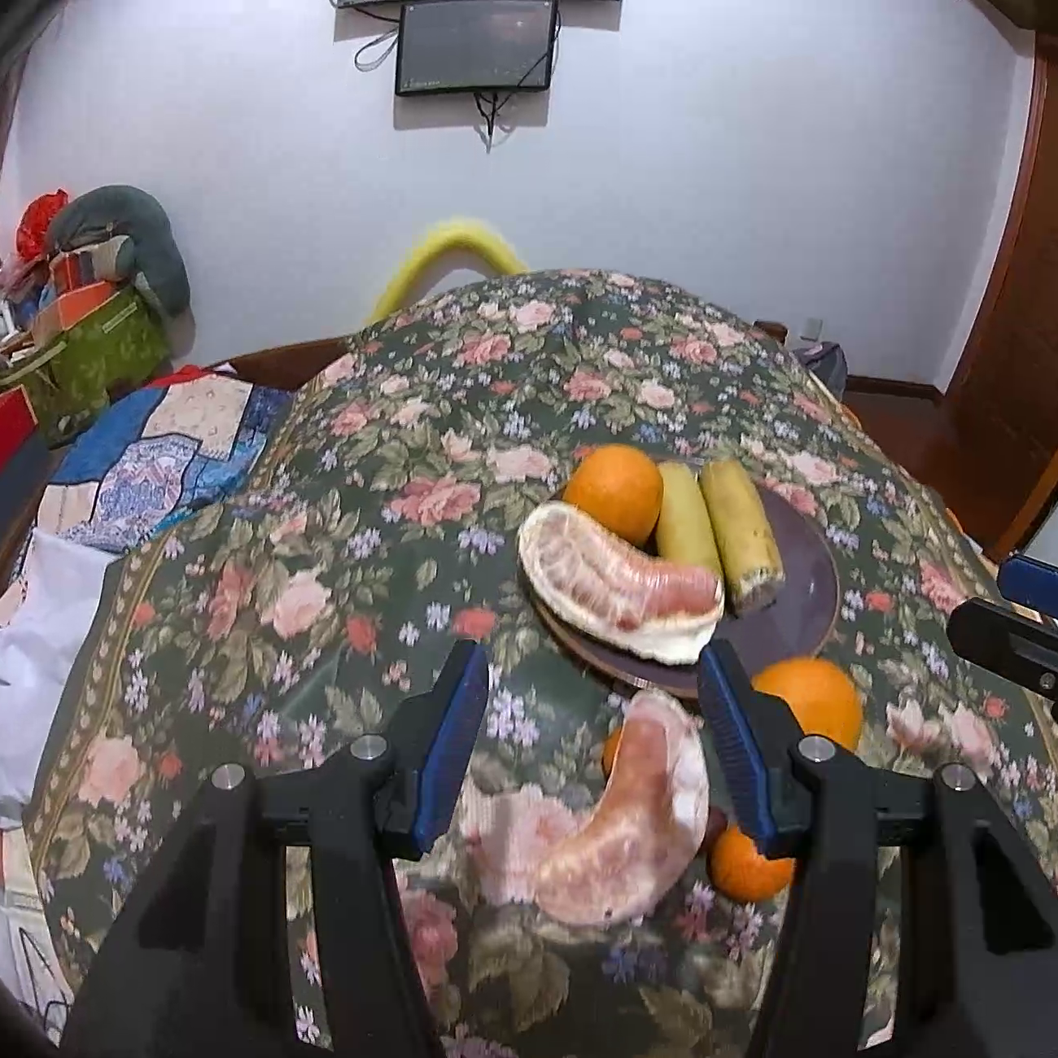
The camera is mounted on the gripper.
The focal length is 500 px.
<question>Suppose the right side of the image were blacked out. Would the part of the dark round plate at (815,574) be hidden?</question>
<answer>yes</answer>
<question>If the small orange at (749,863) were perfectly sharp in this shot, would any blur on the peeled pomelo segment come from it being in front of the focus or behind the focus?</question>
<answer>behind the focus</answer>
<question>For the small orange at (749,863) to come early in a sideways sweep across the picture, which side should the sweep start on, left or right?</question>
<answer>right</answer>
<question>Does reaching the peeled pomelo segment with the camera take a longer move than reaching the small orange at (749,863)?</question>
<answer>yes</answer>
